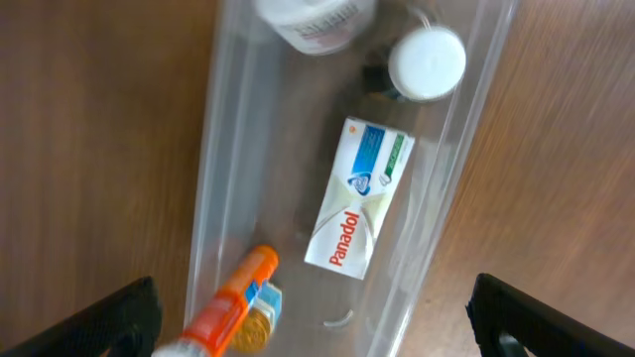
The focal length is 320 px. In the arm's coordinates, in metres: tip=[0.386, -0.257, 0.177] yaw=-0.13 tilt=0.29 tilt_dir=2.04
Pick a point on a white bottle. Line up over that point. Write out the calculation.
White bottle: pixel (318, 25)
Going straight down, the gripper lands at: (350, 180)
Gap right in the picture ~ -0.018 m
Gap up in the picture ~ 0.098 m
Picture right, in the arm's axes = (cos(yaw), sin(yaw)) = (cos(-0.13), sin(-0.13)) = (0.992, -0.130)
Picture up, in the arm's axes = (-sin(yaw), cos(yaw)) = (0.130, 0.992)
Move = gap right * picture right + gap up * picture up = -0.018 * (0.992, -0.130) + 0.098 * (0.130, 0.992) = (-0.005, 0.100) m
Target = tip + move = (0.386, -0.257) + (-0.005, 0.100) = (0.381, -0.157) m
Distance to move = sqrt((-0.005)**2 + 0.100**2) = 0.100 m
Lined up before the move (within 0.02 m)? 0.100 >= 0.02, so no
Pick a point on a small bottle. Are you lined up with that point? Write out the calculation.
Small bottle: pixel (203, 341)
Going straight down, the gripper lands at: (350, 180)
Gap right in the picture ~ -0.074 m
Gap up in the picture ~ -0.077 m
Picture right, in the arm's axes = (cos(yaw), sin(yaw)) = (cos(-0.13), sin(-0.13)) = (0.992, -0.130)
Picture up, in the arm's axes = (-sin(yaw), cos(yaw)) = (0.130, 0.992)
Move = gap right * picture right + gap up * picture up = -0.074 * (0.992, -0.130) + (-0.077) * (0.130, 0.992) = (-0.083, -0.067) m
Target = tip + move = (0.386, -0.257) + (-0.083, -0.067) = (0.303, -0.324) m
Distance to move = sqrt((-0.083)**2 + (-0.067)**2) = 0.107 m
Lined up (within 0.02 m)? 0.107 >= 0.02, so no
